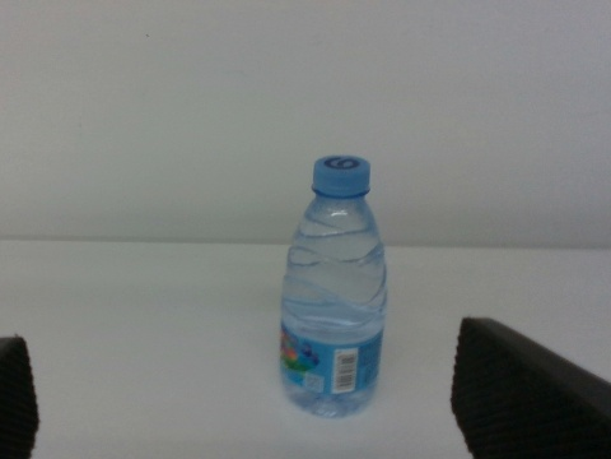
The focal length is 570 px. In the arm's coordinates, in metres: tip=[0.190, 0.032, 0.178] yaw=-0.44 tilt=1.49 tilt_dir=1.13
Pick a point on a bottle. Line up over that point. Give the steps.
Bottle: pixel (332, 301)
Spot straight below the gripper: below the image
Offset right in the image ≈ 0.062 m
Offset up in the image ≈ 0.195 m
Image right, in the arm's axes = (cos(yaw), sin(yaw)) = (cos(-0.44), sin(-0.44)) = (0.905, -0.426)
Image up, in the arm's axes = (-sin(yaw), cos(yaw)) = (0.426, 0.905)
Move = offset right × image right + offset up × image up = 0.062 × (0.905, -0.426) + 0.195 × (0.426, 0.905) = (0.139, 0.150) m
Target = tip + move = (0.190, 0.032) + (0.139, 0.150) = (0.329, 0.182) m
Length of the move = √(0.139² + 0.150²) = 0.205 m
Lined up before the move (within 0.02 m)? 0.205 ≥ 0.02, so no
